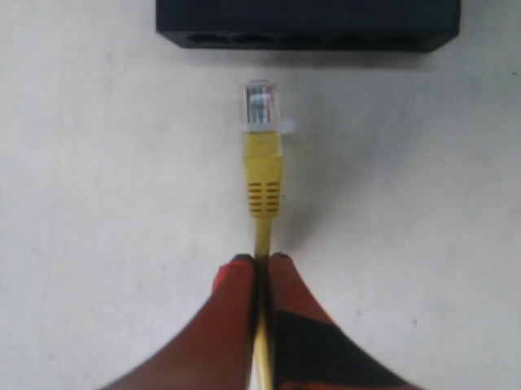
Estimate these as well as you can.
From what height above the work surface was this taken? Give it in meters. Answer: 0.135 m
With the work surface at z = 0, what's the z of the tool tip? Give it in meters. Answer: 0.020 m
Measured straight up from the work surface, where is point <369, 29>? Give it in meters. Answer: 0.025 m
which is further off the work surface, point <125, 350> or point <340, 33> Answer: point <340, 33>
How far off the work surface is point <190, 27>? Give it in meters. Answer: 0.024 m
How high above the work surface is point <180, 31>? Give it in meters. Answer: 0.024 m
